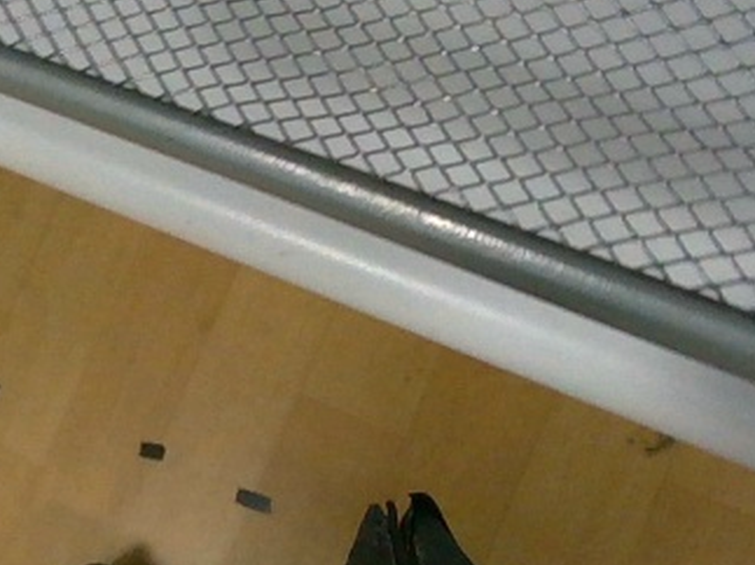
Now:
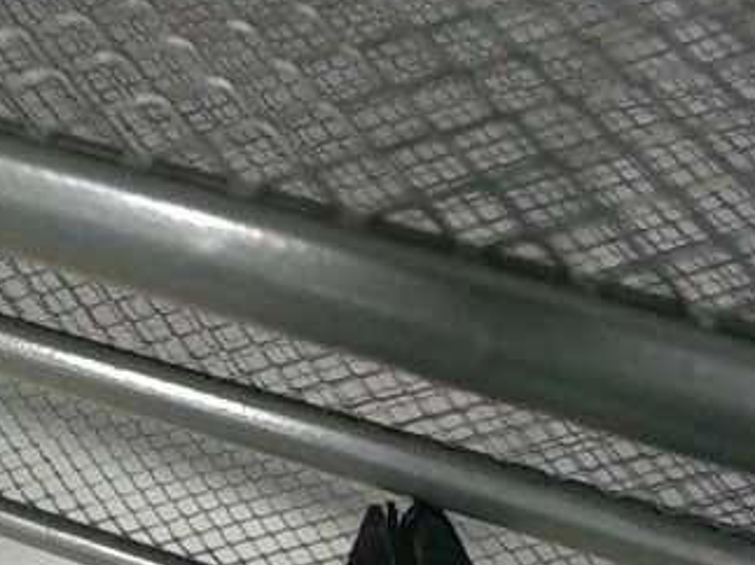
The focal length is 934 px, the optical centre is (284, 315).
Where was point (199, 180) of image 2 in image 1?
moved
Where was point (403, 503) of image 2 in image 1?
on the gripper
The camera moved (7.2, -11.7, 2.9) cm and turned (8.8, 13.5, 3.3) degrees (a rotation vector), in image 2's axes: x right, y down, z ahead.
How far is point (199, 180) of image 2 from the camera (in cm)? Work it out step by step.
Match in image 1: it moved, so can't triangulate
Depth ≈ 8.1 cm
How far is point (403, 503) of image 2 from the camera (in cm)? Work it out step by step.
Match in image 1: it moves with the camera, so can't triangulate
Depth ≈ 9.2 cm
